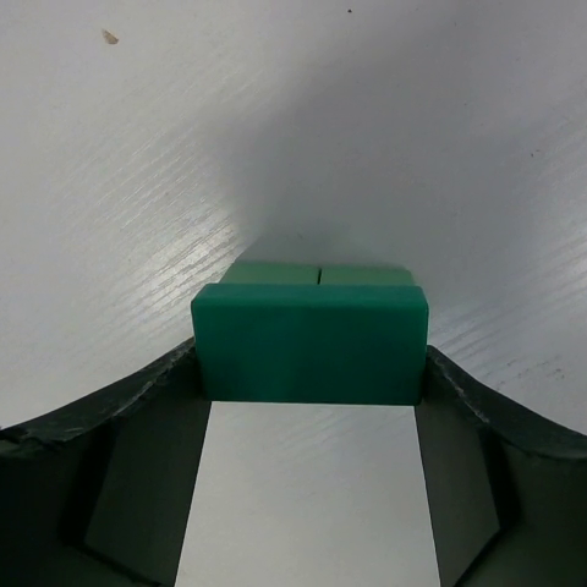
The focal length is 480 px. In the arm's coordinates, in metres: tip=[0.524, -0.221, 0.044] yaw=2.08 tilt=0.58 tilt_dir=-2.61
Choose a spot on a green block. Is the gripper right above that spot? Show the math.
Green block: at (306, 343)
Where the gripper would land: (313, 351)
Offset right in the picture ≈ 0.001 m
Offset up in the picture ≈ 0.013 m
Picture right, in the arm's axes = (cos(yaw), sin(yaw)) = (cos(2.08), sin(2.08)) = (-0.487, 0.873)
Picture up, in the arm's axes = (-sin(yaw), cos(yaw)) = (-0.873, -0.487)
Move = offset right * picture right + offset up * picture up = 0.001 * (-0.487, 0.873) + 0.013 * (-0.873, -0.487) = (-0.012, -0.005) m
New position = tip + move = (0.524, -0.221) + (-0.012, -0.005) = (0.512, -0.226) m
Length of the move = sqrt((-0.012)^2 + (-0.005)^2) = 0.013 m
Lined up (within 0.02 m)? 0.013 < 0.02, so yes
